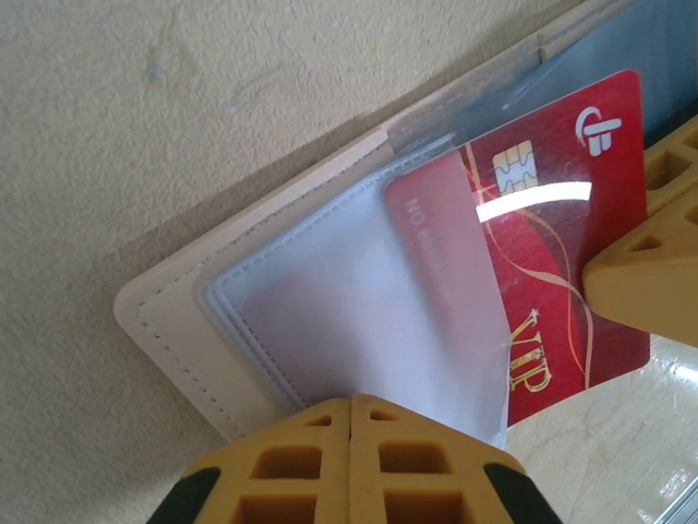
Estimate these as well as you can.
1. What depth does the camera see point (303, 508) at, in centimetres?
About 6.0 centimetres
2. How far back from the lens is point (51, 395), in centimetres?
About 7.4 centimetres
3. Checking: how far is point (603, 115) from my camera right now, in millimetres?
About 83 millimetres
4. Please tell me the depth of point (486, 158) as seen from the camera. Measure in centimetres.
About 8.3 centimetres
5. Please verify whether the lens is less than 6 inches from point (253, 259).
Yes
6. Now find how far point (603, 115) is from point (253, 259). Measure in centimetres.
About 7.4 centimetres
